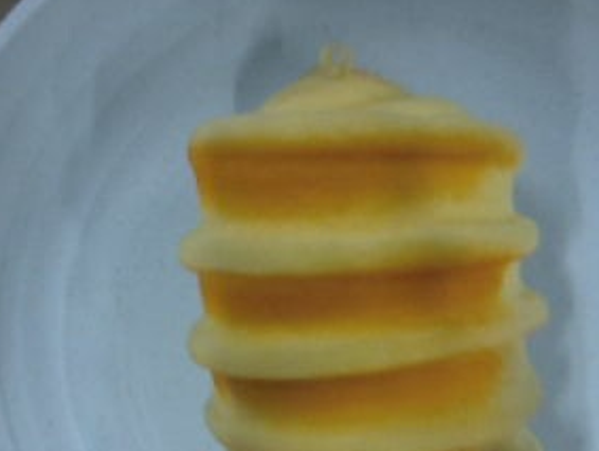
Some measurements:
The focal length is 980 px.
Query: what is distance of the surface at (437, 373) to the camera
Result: 0.162 metres
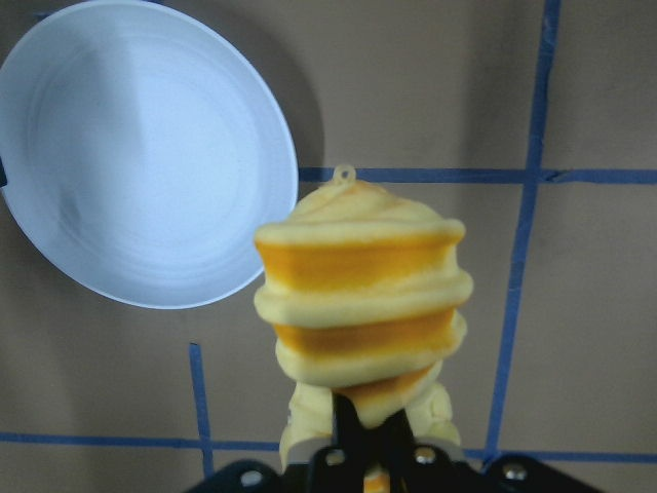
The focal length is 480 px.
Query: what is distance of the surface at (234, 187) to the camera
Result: 0.334 metres
